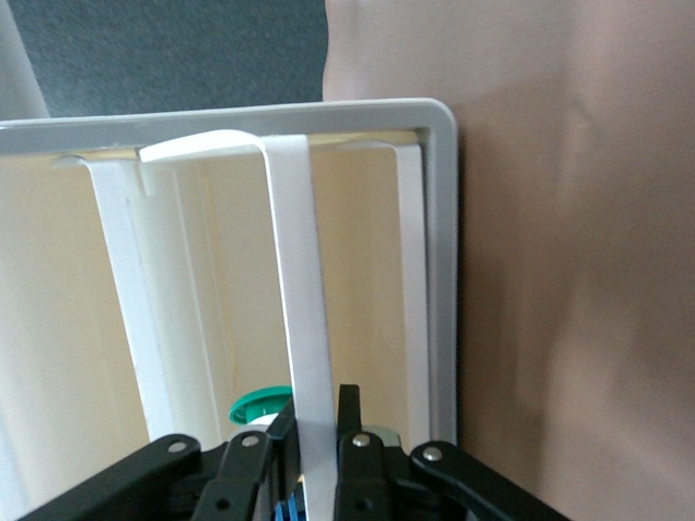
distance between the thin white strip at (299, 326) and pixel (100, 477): 61 mm
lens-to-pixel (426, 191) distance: 207 mm
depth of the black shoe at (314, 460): can't see any black shoe
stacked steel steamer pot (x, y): can't see any stacked steel steamer pot
